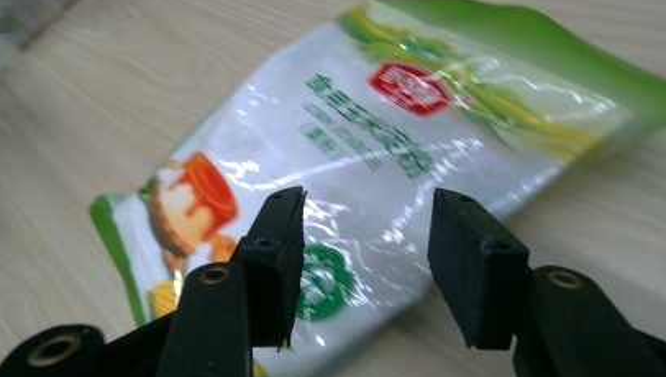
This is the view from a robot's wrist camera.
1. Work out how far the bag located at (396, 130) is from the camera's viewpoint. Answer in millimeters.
139mm
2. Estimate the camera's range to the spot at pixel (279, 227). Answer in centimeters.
7.9cm
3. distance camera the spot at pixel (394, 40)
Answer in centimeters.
15.8cm
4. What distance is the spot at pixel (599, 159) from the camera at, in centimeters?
13.5cm
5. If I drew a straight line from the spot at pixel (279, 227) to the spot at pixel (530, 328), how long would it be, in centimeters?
5.3cm
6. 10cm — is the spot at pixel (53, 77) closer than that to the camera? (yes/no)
no
